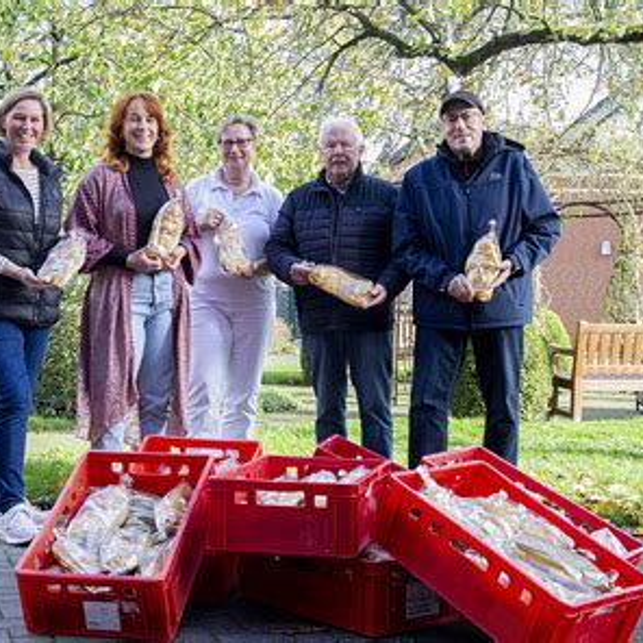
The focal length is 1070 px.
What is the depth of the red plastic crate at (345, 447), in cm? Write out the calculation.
Endpoints: (314, 451), (385, 458)
Actual size ≈ 31.6 cm
Size in pixels = √((385 − 314)² + (458 − 451)²) = 71 px
Depth = focal length × actual size / size in pixels = 1070 × 31.6 / 71 = 476.2 cm
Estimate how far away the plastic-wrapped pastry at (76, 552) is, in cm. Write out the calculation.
Endpoints: (53, 541), (99, 572)
Actual size ≈ 20.2 cm
Size in pixels = √((99 − 53)² + (572 − 541)²) = 55 px
Depth = focal length × actual size / size in pixels = 1070 × 20.2 / 55 = 393.0 cm
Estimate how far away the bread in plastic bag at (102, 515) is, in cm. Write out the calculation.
Endpoints: (122, 484), (81, 544)
Actual size ≈ 27.9 cm
Size in pixels = √((122 − 81)² + (544 − 484)²) = 73 px
Depth = focal length × actual size / size in pixels = 1070 × 27.9 / 73 = 408.9 cm
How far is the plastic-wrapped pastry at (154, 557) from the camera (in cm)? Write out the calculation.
Endpoints: (174, 538), (140, 576)
Actual size ≈ 17.9 cm
Size in pixels = √((174 − 140)² + (576 − 538)²) = 51 px
Depth = focal length × actual size / size in pixels = 1070 × 17.9 / 51 = 375.5 cm
